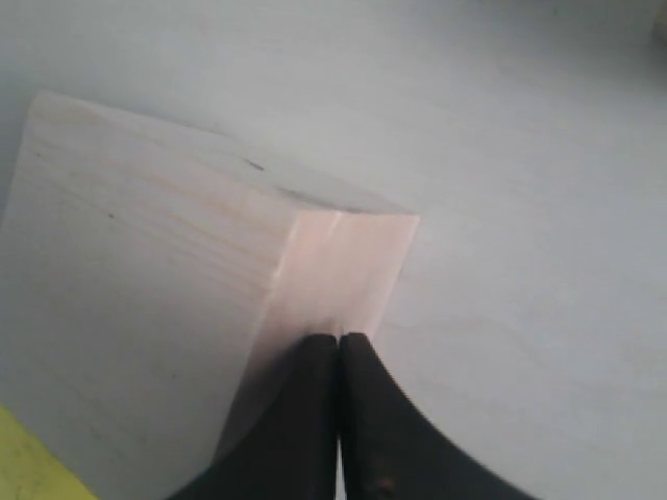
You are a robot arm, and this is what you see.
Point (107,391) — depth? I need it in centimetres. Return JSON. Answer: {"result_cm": 11.6}
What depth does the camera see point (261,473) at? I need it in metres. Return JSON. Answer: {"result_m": 0.066}
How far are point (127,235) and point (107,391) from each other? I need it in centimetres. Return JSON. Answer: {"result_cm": 3.5}
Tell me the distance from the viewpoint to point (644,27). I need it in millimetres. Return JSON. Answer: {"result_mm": 138}
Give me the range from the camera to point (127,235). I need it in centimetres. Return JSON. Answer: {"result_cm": 11.4}
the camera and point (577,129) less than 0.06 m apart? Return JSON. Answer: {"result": false}
